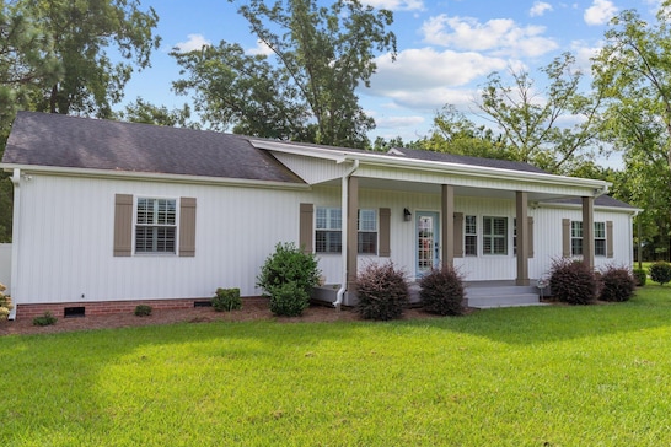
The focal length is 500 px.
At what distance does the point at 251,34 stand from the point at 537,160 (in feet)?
61.7

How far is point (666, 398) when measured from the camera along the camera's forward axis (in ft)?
15.0

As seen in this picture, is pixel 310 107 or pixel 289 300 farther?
pixel 310 107

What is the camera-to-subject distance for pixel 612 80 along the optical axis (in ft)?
92.2

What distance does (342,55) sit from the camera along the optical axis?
94.2 ft

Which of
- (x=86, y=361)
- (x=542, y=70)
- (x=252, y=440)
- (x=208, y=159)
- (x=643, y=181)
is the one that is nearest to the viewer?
(x=252, y=440)

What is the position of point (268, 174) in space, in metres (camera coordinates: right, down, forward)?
(-1.50, -1.09, 11.12)

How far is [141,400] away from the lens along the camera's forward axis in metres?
4.39

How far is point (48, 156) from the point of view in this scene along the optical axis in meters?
9.18

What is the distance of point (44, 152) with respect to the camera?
367 inches

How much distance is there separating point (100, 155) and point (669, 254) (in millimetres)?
40637

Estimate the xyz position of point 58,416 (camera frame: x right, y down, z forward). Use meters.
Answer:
(-2.23, 1.56, 4.00)

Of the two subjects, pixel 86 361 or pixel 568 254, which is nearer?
pixel 86 361

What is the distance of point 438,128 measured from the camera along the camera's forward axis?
33245 mm

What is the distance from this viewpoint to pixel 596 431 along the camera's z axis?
3.79 metres

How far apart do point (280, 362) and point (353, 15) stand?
26.7 metres

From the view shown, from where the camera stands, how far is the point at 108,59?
21.1 metres

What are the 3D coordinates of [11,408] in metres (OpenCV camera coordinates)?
(-2.75, 1.57, 4.22)

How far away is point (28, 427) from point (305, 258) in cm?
647

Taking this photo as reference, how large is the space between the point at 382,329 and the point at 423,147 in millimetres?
26227

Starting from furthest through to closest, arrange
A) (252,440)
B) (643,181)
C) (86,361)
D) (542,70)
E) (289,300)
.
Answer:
(542,70), (643,181), (289,300), (86,361), (252,440)

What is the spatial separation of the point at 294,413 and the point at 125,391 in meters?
1.70

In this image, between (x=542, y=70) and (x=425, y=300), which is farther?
(x=542, y=70)
